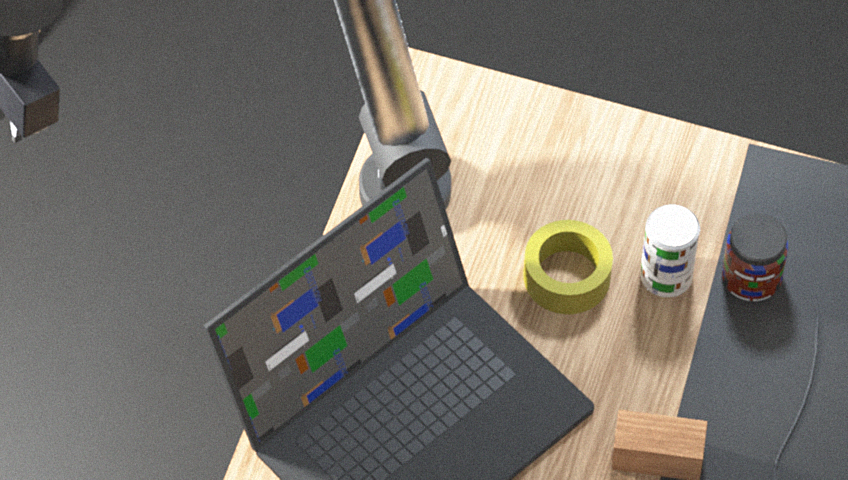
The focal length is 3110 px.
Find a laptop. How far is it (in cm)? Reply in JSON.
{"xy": [388, 357], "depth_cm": 385.0}
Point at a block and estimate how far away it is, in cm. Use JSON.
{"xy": [659, 445], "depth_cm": 373.5}
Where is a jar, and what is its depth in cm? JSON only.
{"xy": [755, 257], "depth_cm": 382.7}
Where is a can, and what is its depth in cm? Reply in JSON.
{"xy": [669, 250], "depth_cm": 381.2}
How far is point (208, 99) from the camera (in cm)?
481.1
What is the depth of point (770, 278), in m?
3.862
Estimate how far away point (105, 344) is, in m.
4.579
